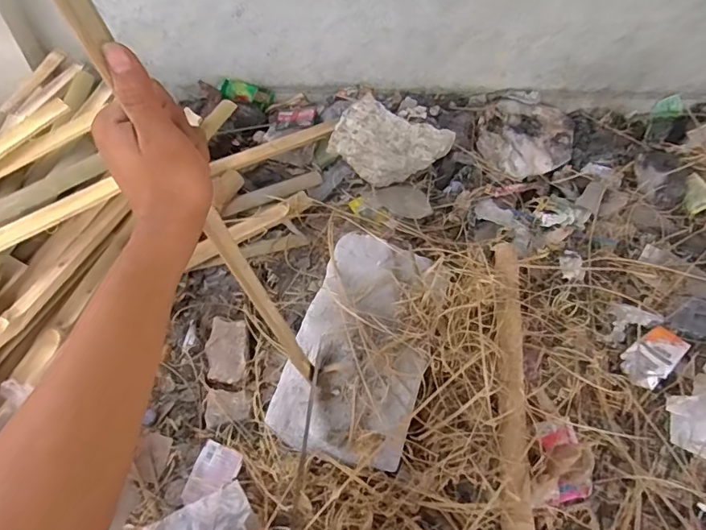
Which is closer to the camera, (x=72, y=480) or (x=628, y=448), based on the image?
(x=72, y=480)

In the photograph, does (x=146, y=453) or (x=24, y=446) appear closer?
(x=24, y=446)

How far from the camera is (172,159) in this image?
32.3 centimetres

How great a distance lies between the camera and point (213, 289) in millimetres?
912

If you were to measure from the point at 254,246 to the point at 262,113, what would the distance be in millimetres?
360

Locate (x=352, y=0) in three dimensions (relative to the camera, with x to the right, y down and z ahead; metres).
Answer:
(-0.002, -0.514, 0.969)

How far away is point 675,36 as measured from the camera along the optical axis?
1039mm

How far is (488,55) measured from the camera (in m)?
1.058

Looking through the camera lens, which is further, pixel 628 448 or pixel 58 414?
pixel 628 448

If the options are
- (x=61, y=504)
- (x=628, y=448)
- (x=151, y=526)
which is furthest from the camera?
(x=628, y=448)

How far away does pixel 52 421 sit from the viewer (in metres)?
0.272

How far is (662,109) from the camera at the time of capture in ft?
3.871

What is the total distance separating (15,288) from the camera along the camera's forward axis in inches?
29.42

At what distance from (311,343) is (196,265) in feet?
0.937

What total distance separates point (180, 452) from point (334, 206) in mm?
527

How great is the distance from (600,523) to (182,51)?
1.134 m

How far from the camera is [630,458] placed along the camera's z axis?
29.37 inches

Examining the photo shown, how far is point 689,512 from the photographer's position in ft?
2.330

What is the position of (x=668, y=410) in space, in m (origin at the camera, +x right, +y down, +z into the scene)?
(0.494, 0.228, 0.781)

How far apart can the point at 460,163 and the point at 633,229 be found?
1.216 ft

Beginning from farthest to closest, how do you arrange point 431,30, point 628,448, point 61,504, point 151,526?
point 431,30 > point 628,448 > point 151,526 > point 61,504

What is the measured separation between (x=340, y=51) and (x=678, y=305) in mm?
822

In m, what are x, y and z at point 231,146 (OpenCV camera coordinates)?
(-0.266, -0.260, 1.089)
